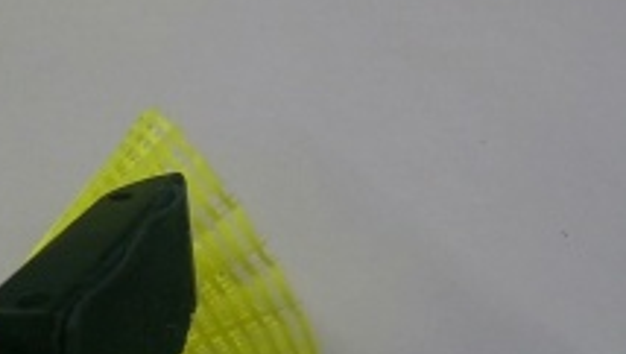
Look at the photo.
Compared with the point at (x=229, y=179), is the point at (x=425, y=48) closer to the camera? (Y/N)
=> N
Need the farther of the point at (x=250, y=144) and the point at (x=337, y=323) from the camera.
=> the point at (x=250, y=144)
distance camera the point at (x=437, y=302)
In mm, please.
=> 180 millimeters
Depth to the point at (x=10, y=215), please. In mm, please.
=> 176 millimeters
dist the point at (x=413, y=329) to the point at (x=10, y=215) (mm)?
=> 111 millimeters
